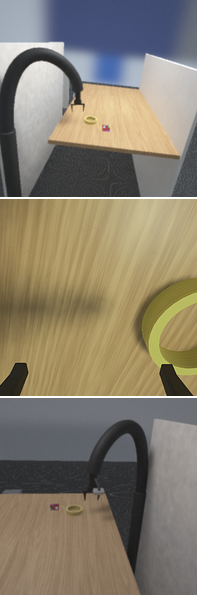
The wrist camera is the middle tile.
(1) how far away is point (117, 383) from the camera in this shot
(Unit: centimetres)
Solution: Along the camera's viewing axis, point (117, 383) is 22 centimetres out.
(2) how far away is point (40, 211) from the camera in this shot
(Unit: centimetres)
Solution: Along the camera's viewing axis, point (40, 211) is 14 centimetres out.
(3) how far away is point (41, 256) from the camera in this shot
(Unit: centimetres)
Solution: Along the camera's viewing axis, point (41, 256) is 15 centimetres out.
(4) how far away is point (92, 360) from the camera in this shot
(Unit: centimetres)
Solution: Along the camera's viewing axis, point (92, 360) is 20 centimetres out.
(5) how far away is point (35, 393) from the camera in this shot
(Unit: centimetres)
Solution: Along the camera's viewing axis, point (35, 393) is 22 centimetres out.
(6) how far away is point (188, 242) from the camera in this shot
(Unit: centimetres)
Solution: Along the camera's viewing axis, point (188, 242) is 15 centimetres out.
